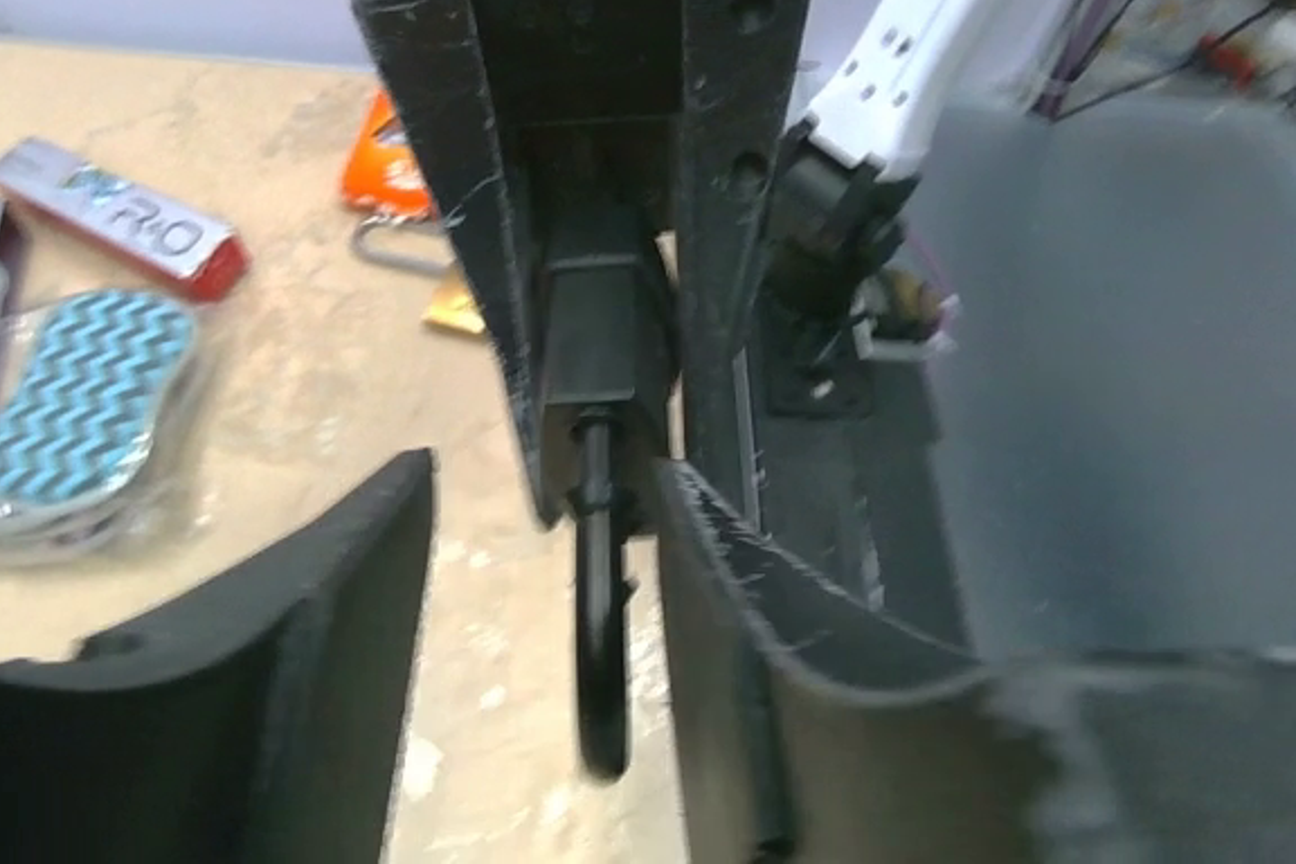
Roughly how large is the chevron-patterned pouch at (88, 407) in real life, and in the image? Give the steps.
Real size ≈ 15.3 cm
Endpoints: (20, 534), (151, 292)
Size in the image = sqrt((151 - 20)^2 + (534 - 292)^2) = 275 px
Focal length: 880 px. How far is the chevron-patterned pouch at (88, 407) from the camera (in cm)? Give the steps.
Depth = focal length * real size / size in the image = 880 * 15.3 / 275 = 49.0 cm
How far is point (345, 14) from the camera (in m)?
0.787
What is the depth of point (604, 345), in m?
0.165
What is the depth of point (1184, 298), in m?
0.667
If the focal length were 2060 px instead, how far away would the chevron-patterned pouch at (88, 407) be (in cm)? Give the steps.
Depth = focal length * real size / size in the image = 2060 * 15.3 / 275 = 114.6 cm
